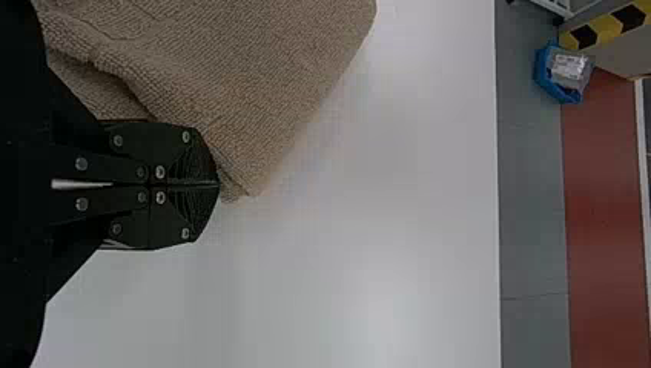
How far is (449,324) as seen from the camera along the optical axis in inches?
12.06

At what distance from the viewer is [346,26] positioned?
26.5cm

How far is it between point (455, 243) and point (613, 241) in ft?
7.696

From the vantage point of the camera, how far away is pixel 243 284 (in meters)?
0.235

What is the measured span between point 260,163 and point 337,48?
4.48 inches

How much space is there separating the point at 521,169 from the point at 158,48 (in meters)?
1.814

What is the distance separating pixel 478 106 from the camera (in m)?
0.344

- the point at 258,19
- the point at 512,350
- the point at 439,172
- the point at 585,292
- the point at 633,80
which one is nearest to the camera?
the point at 258,19

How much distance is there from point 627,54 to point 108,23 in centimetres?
255.7

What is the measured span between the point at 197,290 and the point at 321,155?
0.133 meters

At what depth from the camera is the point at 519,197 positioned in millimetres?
1647

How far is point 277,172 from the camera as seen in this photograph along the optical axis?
25.2 cm

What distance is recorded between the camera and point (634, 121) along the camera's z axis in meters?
2.239

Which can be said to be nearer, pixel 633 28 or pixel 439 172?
pixel 439 172

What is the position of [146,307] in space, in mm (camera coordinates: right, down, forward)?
(-113, 77, 204)

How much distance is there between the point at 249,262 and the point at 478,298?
0.741ft

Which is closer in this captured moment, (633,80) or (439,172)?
(439,172)

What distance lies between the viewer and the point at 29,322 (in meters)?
0.105

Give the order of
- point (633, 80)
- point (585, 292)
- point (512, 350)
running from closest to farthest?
point (512, 350)
point (585, 292)
point (633, 80)

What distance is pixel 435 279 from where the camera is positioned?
304mm

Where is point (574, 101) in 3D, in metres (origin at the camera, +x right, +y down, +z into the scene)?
(1.311, -0.434, 1.771)

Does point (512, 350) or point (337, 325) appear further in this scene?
point (512, 350)

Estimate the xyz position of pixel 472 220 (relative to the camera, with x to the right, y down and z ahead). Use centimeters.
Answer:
(14.0, 3.7, 32.8)
